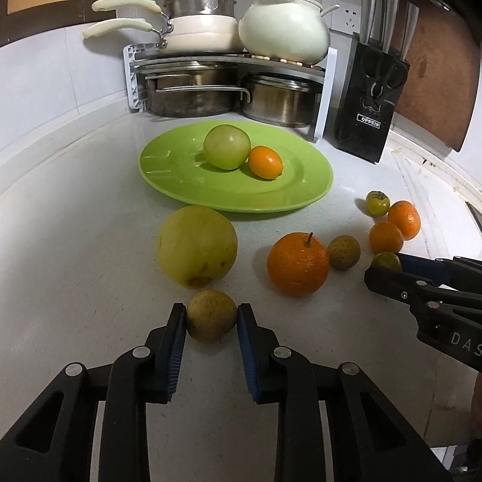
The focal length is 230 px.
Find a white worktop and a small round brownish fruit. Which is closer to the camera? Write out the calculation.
White worktop: at (65, 267), depth ≈ 15.9 cm
Small round brownish fruit: at (210, 316), depth ≈ 10.6 cm
Depths: 10.6 < 15.9
Closer to the camera: small round brownish fruit
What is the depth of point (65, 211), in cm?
20.6
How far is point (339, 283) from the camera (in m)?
0.151
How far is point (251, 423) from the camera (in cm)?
9.4
